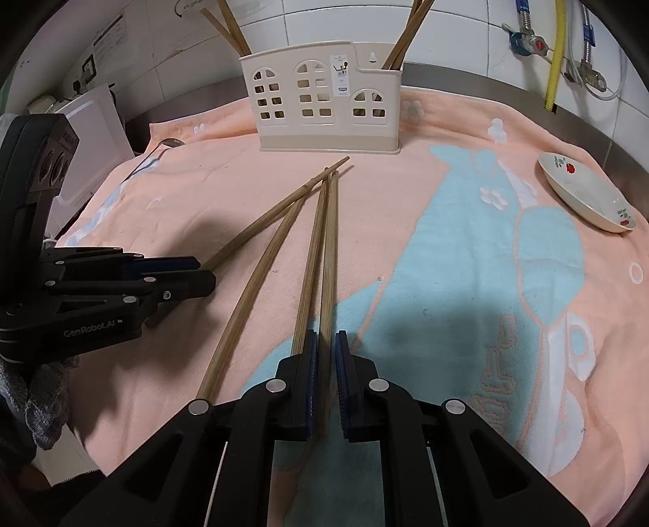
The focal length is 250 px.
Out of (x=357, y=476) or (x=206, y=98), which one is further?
(x=206, y=98)

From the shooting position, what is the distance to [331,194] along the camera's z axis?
0.214 metres

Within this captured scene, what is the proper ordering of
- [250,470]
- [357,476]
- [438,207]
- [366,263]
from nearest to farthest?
[250,470] < [357,476] < [366,263] < [438,207]

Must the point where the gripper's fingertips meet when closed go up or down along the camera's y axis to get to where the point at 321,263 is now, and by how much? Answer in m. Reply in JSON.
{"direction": "up", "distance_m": 0.045}

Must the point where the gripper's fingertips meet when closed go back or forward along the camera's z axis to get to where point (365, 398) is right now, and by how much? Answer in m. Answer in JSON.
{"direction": "back", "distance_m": 0.053}

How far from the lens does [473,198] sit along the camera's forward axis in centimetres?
20.4

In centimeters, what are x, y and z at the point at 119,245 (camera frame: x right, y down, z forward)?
(-23.5, -3.5, 21.4)

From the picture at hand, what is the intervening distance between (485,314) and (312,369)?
108 millimetres

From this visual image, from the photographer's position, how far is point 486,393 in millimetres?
98

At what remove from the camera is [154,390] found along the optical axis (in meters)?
0.114

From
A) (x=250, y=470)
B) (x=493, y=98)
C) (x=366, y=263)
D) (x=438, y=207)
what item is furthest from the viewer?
(x=493, y=98)

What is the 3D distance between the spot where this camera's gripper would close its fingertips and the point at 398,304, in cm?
4.8

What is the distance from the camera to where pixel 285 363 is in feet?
0.317

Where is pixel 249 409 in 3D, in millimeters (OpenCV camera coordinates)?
(-23, 40, 66)

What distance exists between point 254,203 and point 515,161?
36.3cm

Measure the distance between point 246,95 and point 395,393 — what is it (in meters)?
0.485

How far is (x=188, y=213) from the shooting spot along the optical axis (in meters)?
0.229

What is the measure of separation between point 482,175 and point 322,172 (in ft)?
0.619

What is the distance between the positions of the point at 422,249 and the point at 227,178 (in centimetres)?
23.1

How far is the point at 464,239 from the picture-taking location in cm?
16.8

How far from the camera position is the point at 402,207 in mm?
199

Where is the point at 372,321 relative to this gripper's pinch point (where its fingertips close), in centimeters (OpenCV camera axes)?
(2.6, -1.1, 0.6)

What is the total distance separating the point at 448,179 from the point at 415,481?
26.6cm

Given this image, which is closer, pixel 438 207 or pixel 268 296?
pixel 268 296

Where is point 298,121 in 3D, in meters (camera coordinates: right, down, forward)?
(-0.031, -0.190, 0.265)

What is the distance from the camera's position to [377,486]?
7.9 centimetres
